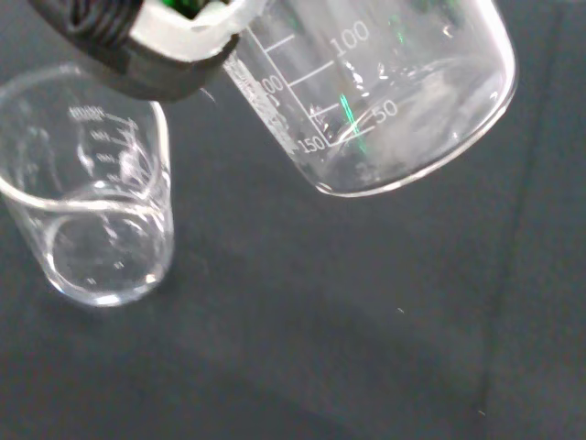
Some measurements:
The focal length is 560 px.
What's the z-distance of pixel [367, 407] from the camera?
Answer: Around 28.0 cm
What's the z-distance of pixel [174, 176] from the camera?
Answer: Around 32.8 cm
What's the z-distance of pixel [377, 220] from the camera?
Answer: Around 33.5 cm
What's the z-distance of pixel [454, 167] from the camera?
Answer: Around 36.4 cm
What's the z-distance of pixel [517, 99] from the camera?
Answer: Around 40.4 cm
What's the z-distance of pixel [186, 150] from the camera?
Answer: Around 33.9 cm
